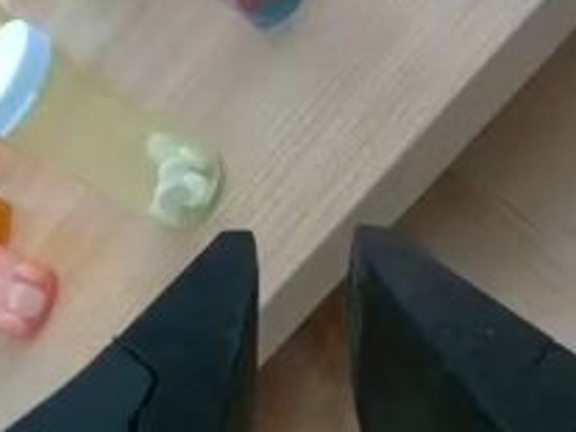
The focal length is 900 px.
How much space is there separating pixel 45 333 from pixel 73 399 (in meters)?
0.207

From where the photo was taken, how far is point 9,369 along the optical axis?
0.268 m

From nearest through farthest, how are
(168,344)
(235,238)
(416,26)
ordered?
(168,344), (235,238), (416,26)

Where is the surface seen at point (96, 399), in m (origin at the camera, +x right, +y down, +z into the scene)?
(-0.014, 0.013, 0.064)

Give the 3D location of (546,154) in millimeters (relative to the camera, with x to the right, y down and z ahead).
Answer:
(60, -15, 214)

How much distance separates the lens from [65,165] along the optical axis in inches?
8.13

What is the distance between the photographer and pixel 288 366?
0.803 ft

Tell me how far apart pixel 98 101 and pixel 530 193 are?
104 mm

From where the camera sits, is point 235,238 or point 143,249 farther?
point 143,249

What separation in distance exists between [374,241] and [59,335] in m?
0.176

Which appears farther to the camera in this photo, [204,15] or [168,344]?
[204,15]

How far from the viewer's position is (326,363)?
23.5 centimetres

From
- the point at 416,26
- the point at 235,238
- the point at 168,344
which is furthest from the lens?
the point at 416,26

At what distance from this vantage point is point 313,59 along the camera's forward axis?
22.2cm

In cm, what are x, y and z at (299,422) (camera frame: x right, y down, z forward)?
(0.2, 5.2, 23.4)

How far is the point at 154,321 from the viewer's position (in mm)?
77

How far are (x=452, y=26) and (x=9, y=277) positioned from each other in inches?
5.83

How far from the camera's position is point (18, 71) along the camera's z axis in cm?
18.3

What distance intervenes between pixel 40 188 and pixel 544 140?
6.83 inches

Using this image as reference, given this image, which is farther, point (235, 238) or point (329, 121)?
point (329, 121)

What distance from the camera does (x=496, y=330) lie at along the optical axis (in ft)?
0.256

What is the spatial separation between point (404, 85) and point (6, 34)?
0.090 m

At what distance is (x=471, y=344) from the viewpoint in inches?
2.97
